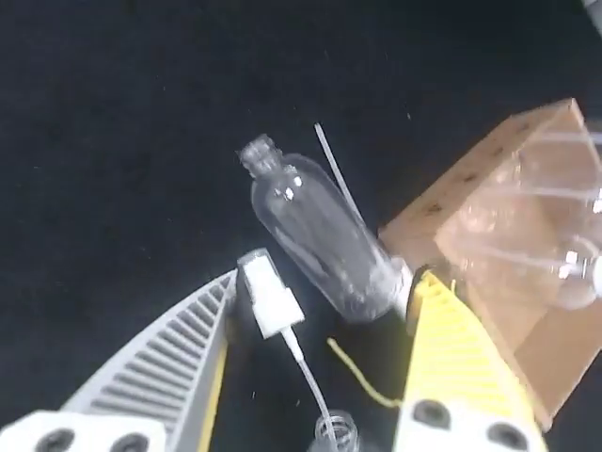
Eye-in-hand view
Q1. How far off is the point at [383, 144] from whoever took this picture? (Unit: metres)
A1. approximately 0.277 metres

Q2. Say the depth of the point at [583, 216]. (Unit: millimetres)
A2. approximately 315 millimetres

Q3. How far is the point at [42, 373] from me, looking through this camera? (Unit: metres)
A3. approximately 0.194 metres

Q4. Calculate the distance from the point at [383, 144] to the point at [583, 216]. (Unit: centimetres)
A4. approximately 16.6 centimetres

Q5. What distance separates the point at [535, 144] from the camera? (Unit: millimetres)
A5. approximately 294 millimetres

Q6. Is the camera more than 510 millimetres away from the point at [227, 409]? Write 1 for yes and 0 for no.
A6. 0

